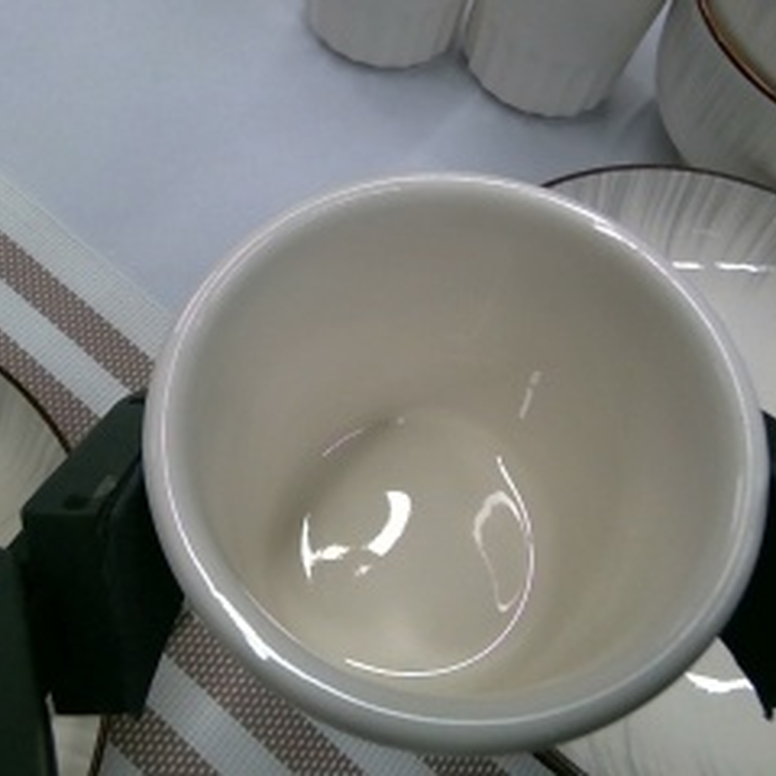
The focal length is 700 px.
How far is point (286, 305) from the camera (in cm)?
8.9
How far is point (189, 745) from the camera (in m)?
0.172
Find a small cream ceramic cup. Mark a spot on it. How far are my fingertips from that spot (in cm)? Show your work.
Where the fingertips would meet: at (425, 434), depth ~ 11.4 cm
Small cream ceramic cup: at (457, 457), depth ~ 11.7 cm
Ahead = object depth - fingertip depth = 11.7 - 11.4 = 0.3 cm
Right of the fingertips ~ 0.6 cm
Down from the fingertips ~ 0.4 cm
Distance = sqrt(ahead**2 + right**2 + down**2) = sqrt(0.3**2 + 0.6**2 + 0.4**2) = 0.8 cm
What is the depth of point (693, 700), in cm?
18.1
